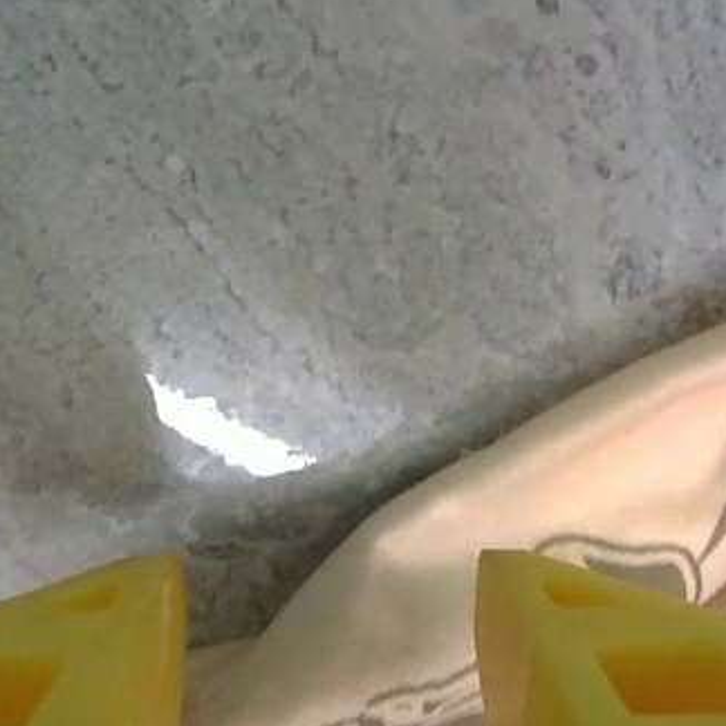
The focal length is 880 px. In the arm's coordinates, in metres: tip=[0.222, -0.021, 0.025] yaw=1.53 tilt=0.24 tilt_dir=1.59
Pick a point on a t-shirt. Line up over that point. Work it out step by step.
T-shirt: pixel (662, 471)
Going straight down, the gripper lands at: (293, 503)
Error right in the picture: about 0.047 m
Error up in the picture: about 0.000 m
Picture right, in the arm's axes = (cos(yaw), sin(yaw)) = (cos(1.53), sin(1.53)) = (0.041, 0.999)
Picture up, in the arm's axes = (-sin(yaw), cos(yaw)) = (-0.999, 0.041)
Move = error right * picture right + error up * picture up = 0.047 * (0.041, 0.999) + 0.000 * (-0.999, 0.041) = (0.002, 0.047) m
Target = tip + move = (0.222, -0.021) + (0.002, 0.047) = (0.224, 0.026) m
Distance to move = sqrt(0.002^2 + 0.047^2) = 0.047 m
Lined up before the move (within 0.02 m)? 0.047 >= 0.02, so no
